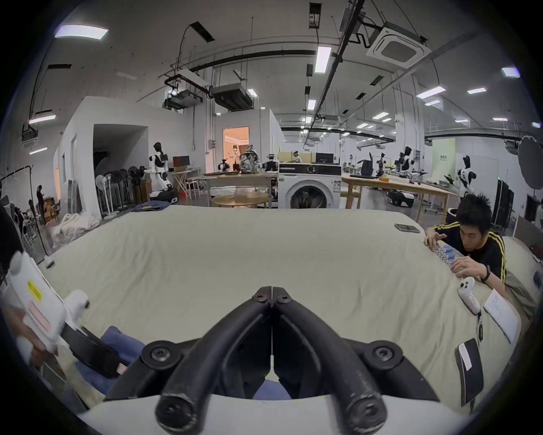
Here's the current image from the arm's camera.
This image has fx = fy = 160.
distance from camera to the spot at pixel x=335, y=202?
=> 1.46 meters
Checking: how far is the spot at pixel x=297, y=203 from my camera right now?
=> 1.54 meters
Along the optical axis, what's the offset from the spot at pixel x=369, y=291 to the spot at pixel x=227, y=194?
=> 1.79 meters
Figure out the depth difference between the spot at pixel x=283, y=121 and the closer spot at pixel x=197, y=295
=> 6.95 meters
